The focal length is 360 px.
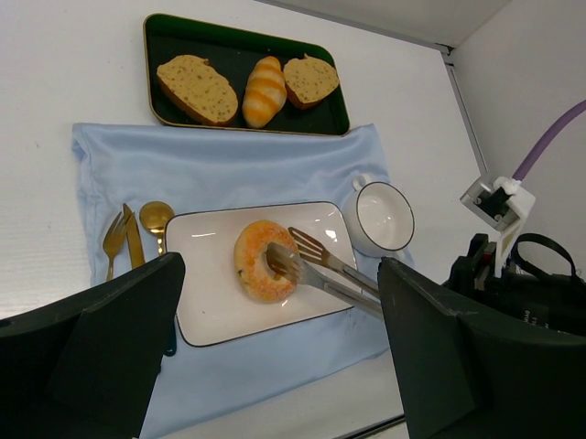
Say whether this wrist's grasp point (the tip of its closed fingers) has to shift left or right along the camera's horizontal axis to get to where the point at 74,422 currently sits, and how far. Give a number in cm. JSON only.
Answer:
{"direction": "left", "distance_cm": 4.2}

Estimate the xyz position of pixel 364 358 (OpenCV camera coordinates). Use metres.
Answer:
(0.099, 0.186, 0.493)

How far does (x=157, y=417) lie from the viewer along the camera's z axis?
1.217ft

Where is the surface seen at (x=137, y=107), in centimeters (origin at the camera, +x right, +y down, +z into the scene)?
(-20.3, -15.1, 46.7)

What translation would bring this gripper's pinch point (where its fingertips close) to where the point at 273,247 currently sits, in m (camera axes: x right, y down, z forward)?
(-0.017, 0.012, 0.278)

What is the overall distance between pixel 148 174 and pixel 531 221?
0.749 m

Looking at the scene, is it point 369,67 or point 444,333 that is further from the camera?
point 369,67

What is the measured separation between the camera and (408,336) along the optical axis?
113 millimetres

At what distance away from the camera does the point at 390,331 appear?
0.133 meters

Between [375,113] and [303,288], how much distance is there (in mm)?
376

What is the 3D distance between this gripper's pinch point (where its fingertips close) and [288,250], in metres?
0.288

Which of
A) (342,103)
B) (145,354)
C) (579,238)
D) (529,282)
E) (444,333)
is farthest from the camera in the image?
(579,238)

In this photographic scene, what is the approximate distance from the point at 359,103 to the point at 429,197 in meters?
0.215

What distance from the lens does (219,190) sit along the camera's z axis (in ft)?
1.574

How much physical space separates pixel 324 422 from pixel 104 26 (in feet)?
1.957

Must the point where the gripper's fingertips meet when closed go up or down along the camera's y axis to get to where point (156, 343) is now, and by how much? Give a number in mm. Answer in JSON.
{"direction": "down", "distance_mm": 24}

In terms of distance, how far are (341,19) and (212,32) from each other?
1.011 ft

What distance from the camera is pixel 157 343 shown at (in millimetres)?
122

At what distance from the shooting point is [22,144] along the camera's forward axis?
39.7 centimetres

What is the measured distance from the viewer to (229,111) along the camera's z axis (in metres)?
0.497

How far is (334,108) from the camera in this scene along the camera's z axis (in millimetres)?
611

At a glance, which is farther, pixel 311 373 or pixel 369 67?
pixel 369 67

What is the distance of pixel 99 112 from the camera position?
0.444 metres

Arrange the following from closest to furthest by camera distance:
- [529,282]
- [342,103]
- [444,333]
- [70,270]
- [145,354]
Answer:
[444,333] → [145,354] → [529,282] → [70,270] → [342,103]

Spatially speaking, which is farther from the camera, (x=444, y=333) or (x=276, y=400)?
(x=276, y=400)

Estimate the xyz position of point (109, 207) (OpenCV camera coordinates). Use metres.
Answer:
(-0.210, -0.018, 0.409)

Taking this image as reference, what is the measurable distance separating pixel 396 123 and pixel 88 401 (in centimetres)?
69.2
